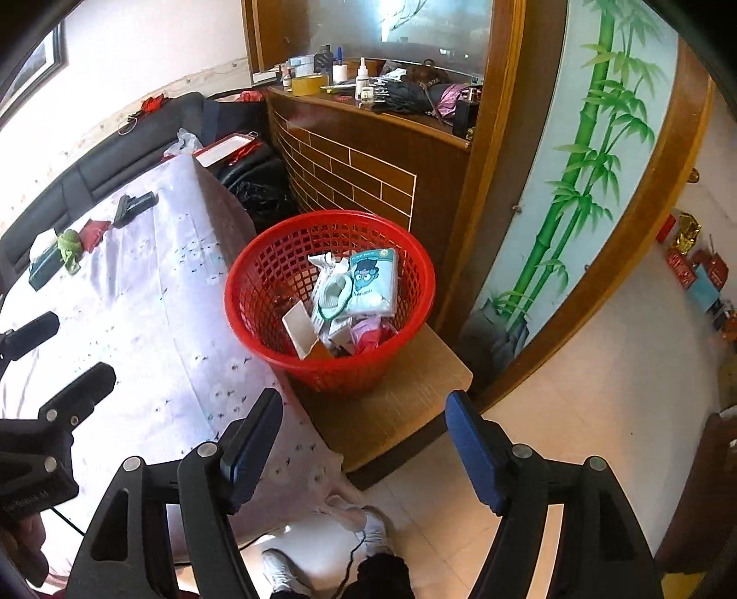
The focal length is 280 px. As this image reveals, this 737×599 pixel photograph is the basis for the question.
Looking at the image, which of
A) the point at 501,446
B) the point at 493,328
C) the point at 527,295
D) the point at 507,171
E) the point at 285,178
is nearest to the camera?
the point at 501,446

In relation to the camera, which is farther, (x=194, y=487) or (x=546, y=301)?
(x=546, y=301)

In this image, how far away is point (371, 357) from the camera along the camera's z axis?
213 millimetres

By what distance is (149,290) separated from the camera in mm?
307

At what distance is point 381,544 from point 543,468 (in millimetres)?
833

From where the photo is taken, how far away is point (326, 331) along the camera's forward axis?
13.33 inches

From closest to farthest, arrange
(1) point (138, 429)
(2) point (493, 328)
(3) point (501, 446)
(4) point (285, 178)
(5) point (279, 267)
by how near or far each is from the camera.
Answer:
(3) point (501, 446) → (1) point (138, 429) → (5) point (279, 267) → (2) point (493, 328) → (4) point (285, 178)

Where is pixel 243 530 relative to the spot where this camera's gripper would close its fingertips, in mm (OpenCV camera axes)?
(-102, 141, 42)

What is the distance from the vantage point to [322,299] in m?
0.309

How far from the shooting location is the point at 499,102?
0.265 meters

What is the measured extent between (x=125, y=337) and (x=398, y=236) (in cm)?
36.4

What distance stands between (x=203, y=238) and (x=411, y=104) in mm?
422

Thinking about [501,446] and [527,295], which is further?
[527,295]

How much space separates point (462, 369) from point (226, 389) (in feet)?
1.058

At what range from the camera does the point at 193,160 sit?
566mm

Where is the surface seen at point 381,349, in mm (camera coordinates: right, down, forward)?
(14, 24, 216)

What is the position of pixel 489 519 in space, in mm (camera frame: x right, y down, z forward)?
(435, 694, 719)

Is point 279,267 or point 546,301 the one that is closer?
point 279,267

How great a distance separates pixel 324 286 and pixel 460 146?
0.314m

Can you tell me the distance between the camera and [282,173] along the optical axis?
3.448 ft

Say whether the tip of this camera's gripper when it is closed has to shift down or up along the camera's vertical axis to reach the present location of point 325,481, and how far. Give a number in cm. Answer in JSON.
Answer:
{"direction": "down", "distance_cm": 10.2}

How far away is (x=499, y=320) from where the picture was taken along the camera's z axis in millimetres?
688

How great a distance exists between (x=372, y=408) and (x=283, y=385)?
155mm

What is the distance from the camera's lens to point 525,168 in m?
0.394

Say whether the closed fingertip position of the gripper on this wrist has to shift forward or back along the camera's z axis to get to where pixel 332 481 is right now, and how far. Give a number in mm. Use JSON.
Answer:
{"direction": "forward", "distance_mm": 88}

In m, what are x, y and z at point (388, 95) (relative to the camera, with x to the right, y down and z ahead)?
(0.046, -0.407, 0.397)

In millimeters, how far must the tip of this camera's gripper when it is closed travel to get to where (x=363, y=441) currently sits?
253
